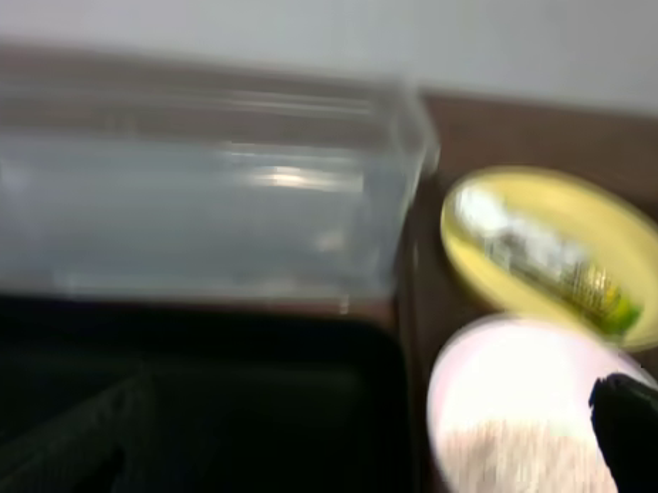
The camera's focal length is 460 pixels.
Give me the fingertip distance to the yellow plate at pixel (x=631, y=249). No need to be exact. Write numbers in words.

Thirty-five centimetres

